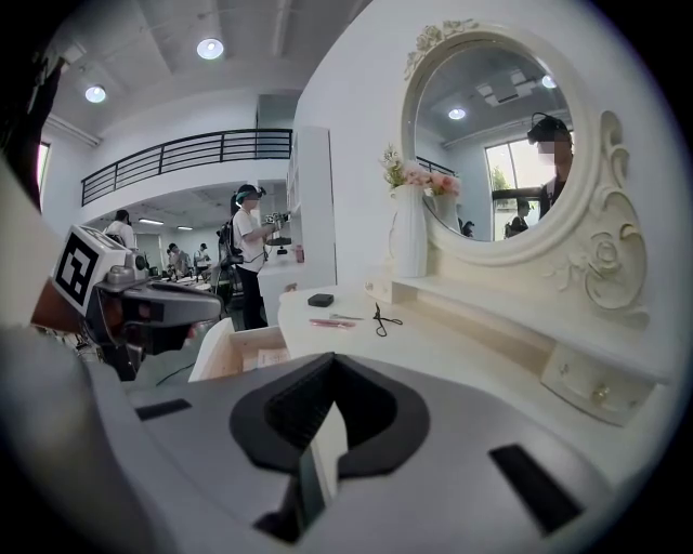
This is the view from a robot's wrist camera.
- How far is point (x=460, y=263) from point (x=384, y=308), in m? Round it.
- 0.23 m
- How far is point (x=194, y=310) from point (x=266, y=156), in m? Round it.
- 3.80 m
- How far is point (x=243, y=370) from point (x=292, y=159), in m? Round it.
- 1.70 m
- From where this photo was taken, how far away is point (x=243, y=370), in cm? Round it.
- 39 cm
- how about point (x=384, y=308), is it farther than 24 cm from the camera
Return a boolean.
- true
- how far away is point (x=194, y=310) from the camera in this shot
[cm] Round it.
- 14 cm
